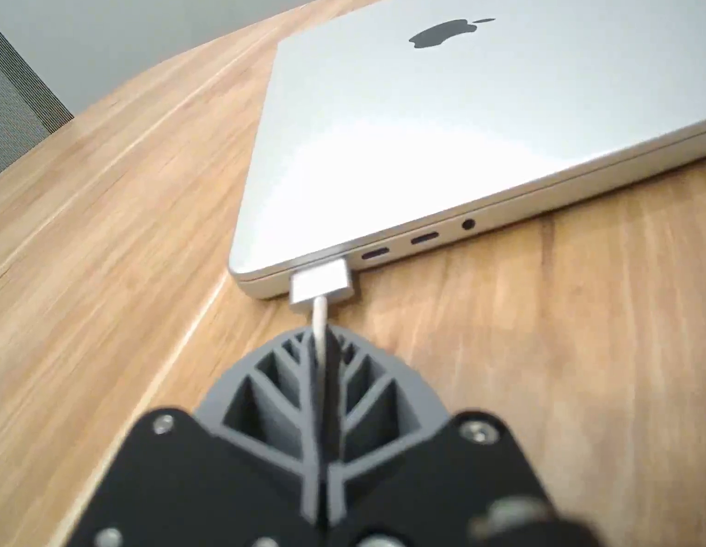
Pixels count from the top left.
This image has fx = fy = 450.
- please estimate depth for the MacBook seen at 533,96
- Roughly 0.147 meters.
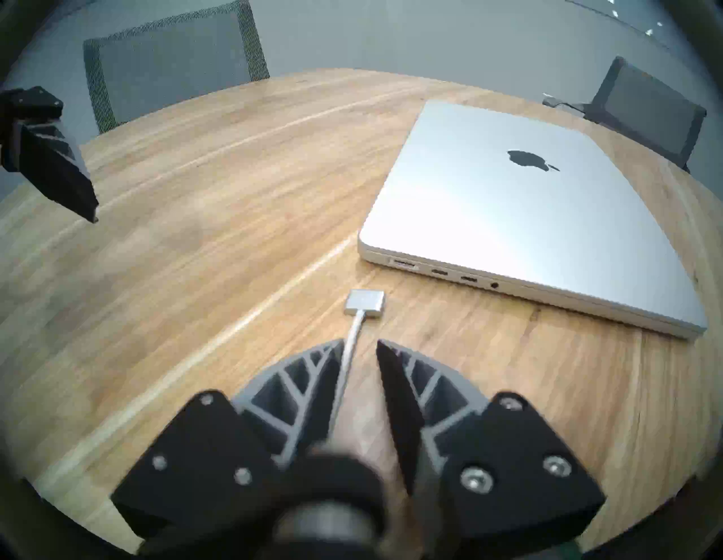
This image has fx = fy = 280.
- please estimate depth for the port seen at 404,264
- Roughly 0.143 meters.
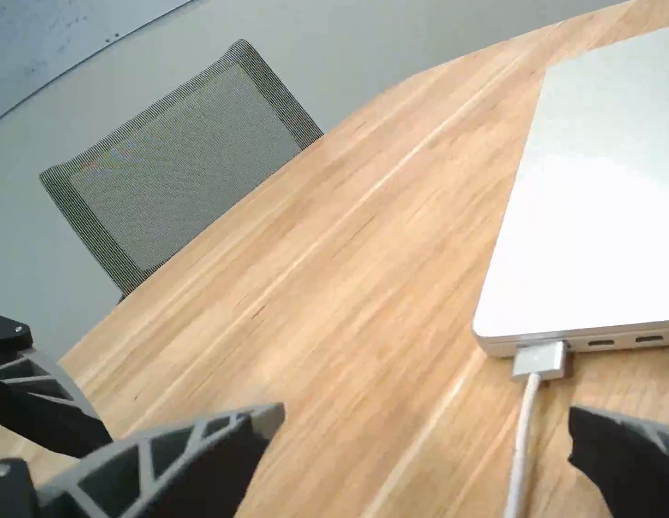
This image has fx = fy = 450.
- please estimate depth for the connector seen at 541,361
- Roughly 0.130 meters.
